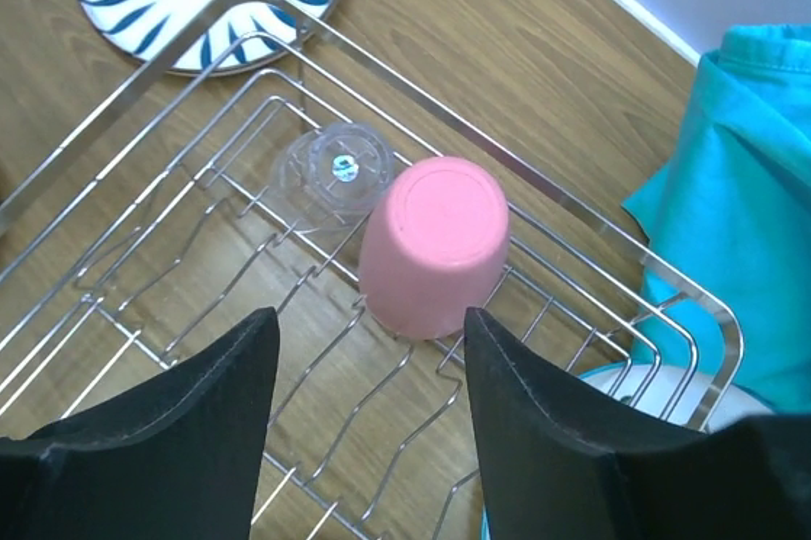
(1) Which one's nearer to the gripper jaws — the teal cloth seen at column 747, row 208 or the pink cup?
Solution: the pink cup
(2) Is the fingertip distance to the dish rack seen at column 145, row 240 shorter than 46 cm? Write 1 for yes and 0 for no.
Solution: 1
